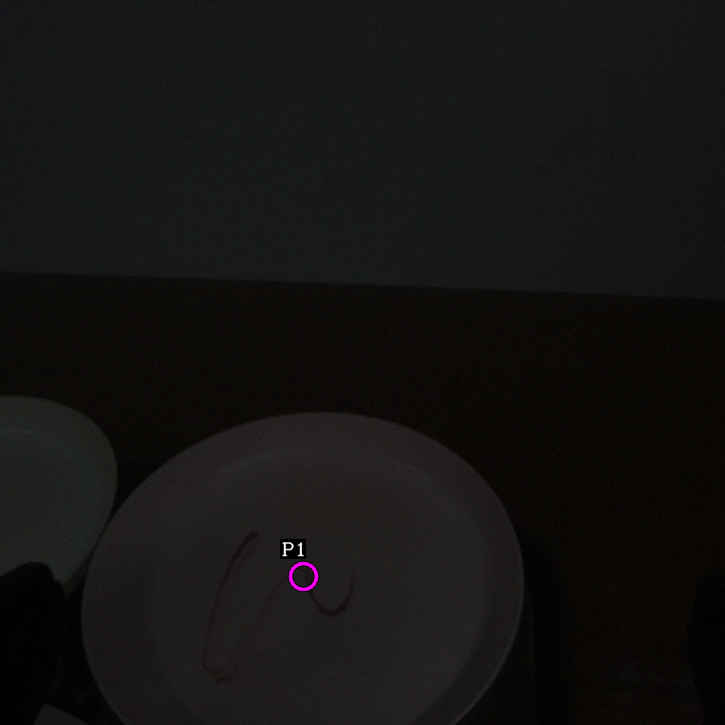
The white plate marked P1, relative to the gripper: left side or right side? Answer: left
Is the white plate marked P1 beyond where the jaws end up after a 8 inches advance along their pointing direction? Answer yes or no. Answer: no
